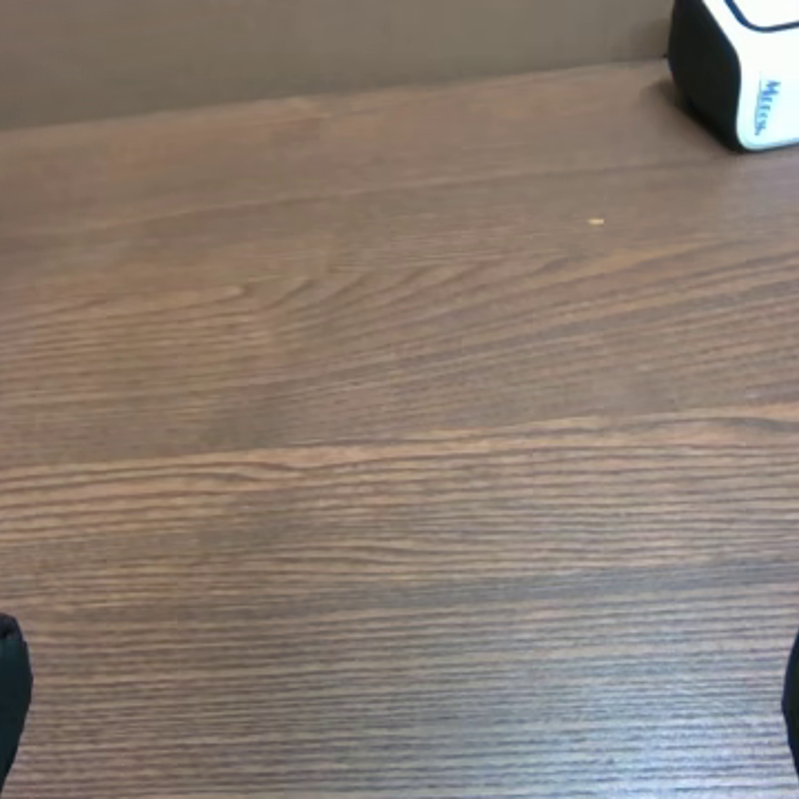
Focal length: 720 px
The scanner @ [773, 65] lies to the gripper's right.
The scanner @ [773, 65] is at a depth of 413 mm.
